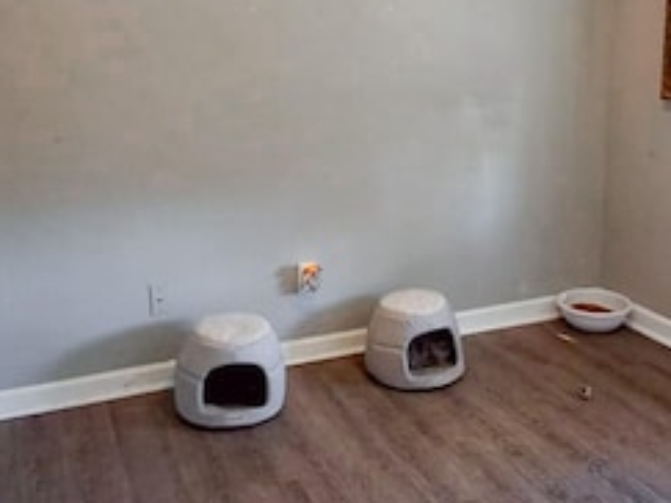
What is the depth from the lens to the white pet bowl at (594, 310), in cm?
348.1
